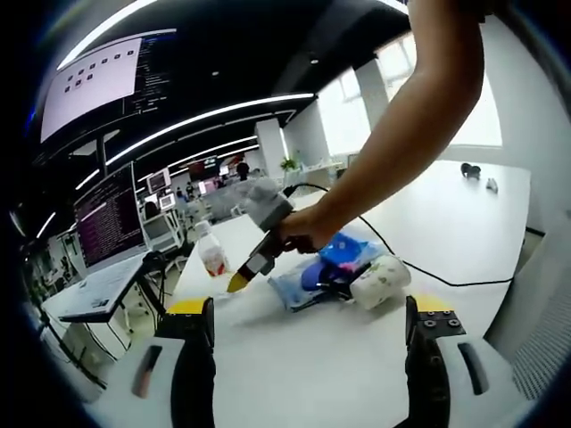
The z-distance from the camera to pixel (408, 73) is 185 centimetres.
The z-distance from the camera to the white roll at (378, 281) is 25 centimetres.
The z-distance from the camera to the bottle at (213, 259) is 35 centimetres.
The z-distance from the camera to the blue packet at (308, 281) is 37 centimetres.
